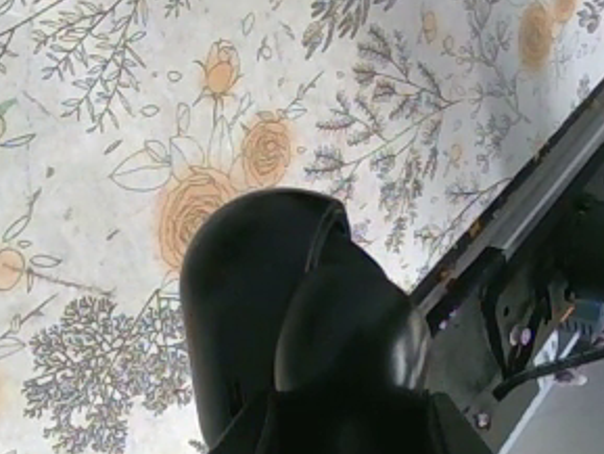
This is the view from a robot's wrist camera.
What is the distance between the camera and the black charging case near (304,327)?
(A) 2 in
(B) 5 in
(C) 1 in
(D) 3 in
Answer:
B
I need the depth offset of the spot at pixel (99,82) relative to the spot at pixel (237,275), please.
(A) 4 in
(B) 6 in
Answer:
B
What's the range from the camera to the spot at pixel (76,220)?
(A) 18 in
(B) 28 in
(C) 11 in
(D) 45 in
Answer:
C
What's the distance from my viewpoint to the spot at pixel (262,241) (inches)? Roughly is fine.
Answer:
5 in
